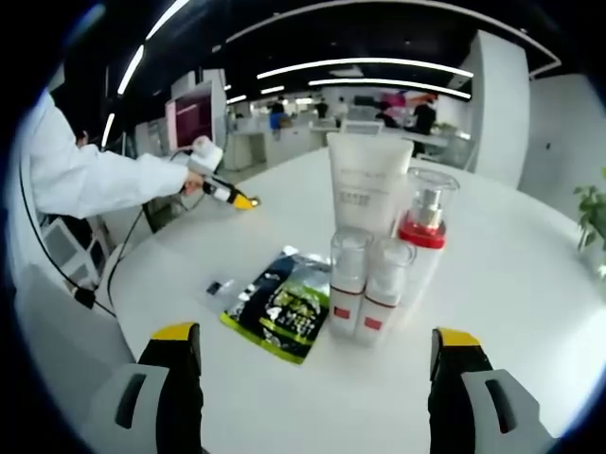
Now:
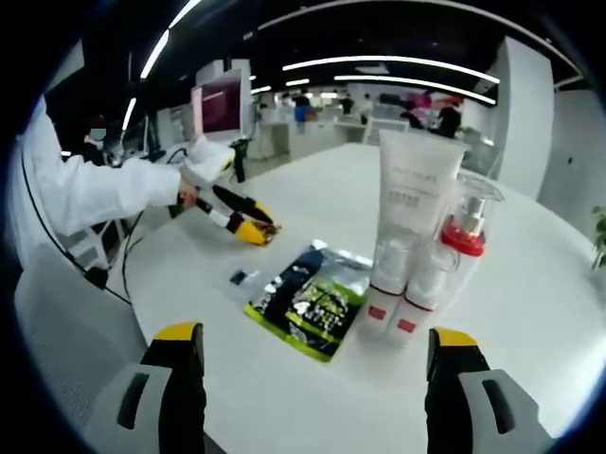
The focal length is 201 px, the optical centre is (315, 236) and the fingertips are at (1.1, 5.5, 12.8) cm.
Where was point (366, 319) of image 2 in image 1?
[334, 319]
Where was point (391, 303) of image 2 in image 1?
[354, 302]
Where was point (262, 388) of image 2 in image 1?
[242, 392]
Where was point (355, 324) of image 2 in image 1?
[326, 326]
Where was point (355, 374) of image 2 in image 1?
[329, 374]
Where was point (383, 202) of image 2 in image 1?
[336, 204]
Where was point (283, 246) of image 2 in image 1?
[256, 254]
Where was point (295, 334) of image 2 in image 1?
[269, 339]
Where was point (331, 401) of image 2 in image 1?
[308, 402]
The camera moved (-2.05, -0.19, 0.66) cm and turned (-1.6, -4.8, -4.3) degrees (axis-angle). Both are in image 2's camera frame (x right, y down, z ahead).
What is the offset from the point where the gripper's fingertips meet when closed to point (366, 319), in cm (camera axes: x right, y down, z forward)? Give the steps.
In image 1: (334, 319)
Lens distortion: too large to triangulate
Depth: about 17.0 cm
Right of the camera: about 4.7 cm
Down from the camera: about 7.7 cm
From the fingertips = (right, down, depth) - fingertips = (4.7, 7.7, 17.0) - (1.1, 5.5, 12.8) = (3.6, 2.2, 4.2) cm
Between the fingers? no
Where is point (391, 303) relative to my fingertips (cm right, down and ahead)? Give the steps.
In image 1: (354, 302)
Lens distortion: too large to triangulate
Depth: about 14.2 cm
Right of the camera: about 5.9 cm
Down from the camera: about 5.2 cm
From the fingertips = (right, down, depth) - fingertips = (5.9, 5.2, 14.2) - (1.1, 5.5, 12.8) = (4.8, -0.3, 1.4) cm
Between the fingers? maybe
